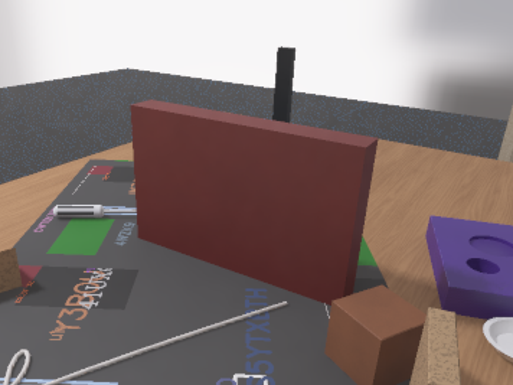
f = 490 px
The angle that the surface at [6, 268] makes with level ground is 90°.
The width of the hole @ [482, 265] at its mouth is 27 mm.
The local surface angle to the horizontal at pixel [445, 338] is 0°.
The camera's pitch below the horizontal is 22°.
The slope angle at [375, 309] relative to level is 0°.
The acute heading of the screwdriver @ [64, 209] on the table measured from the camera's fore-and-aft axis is 82°.
